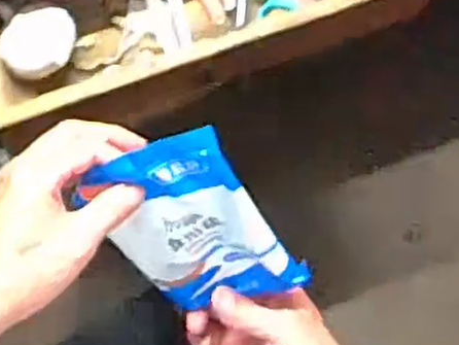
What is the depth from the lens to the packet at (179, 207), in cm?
48.7
